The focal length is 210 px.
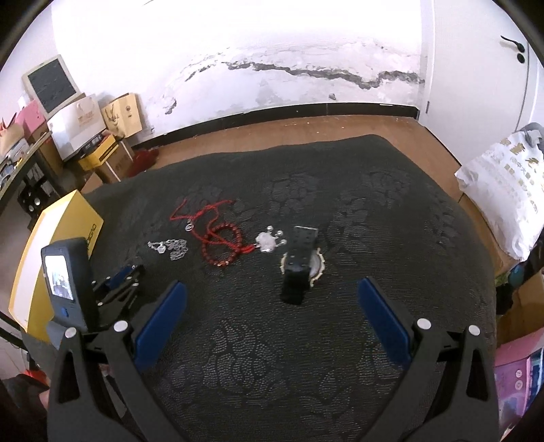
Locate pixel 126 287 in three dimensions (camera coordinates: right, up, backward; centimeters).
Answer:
(-17.8, -7.9, -19.9)

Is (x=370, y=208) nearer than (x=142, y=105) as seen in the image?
Yes

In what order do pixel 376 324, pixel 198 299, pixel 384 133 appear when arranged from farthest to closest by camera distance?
pixel 384 133, pixel 198 299, pixel 376 324

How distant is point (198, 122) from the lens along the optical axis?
1.42 meters

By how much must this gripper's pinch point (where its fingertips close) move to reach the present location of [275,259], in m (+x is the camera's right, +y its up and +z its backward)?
(0.001, -0.009, -0.123)

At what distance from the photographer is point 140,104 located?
3.946ft

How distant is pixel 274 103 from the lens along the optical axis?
1.33 metres

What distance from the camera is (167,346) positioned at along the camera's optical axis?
0.641 feet

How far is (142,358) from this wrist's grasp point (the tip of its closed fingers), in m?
0.09

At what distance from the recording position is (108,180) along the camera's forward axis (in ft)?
3.69

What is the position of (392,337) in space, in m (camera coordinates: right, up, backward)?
(0.050, -0.048, -0.068)

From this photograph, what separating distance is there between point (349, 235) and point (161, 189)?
36.3 cm

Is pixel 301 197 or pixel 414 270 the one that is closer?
pixel 414 270

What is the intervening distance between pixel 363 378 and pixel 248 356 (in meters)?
0.12

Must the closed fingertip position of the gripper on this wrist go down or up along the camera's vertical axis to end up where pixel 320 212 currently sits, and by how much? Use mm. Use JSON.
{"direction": "up", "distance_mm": 51}

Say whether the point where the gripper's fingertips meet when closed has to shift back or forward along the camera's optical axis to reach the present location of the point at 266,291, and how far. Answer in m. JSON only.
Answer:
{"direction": "forward", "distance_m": 0.100}

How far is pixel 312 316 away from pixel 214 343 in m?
0.11

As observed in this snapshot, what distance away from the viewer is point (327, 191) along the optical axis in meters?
0.31

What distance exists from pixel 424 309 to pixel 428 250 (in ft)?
0.28

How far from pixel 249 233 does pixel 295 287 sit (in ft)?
0.40

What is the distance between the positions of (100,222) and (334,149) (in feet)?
1.71

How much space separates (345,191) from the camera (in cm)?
30.5

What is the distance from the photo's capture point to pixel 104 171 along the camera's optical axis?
1062mm

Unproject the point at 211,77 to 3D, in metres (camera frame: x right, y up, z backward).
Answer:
(-0.430, 1.006, -1.144)

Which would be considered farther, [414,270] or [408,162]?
[408,162]

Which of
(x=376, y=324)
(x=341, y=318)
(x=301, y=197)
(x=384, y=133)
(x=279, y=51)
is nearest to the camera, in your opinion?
(x=376, y=324)

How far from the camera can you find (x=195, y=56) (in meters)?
1.00
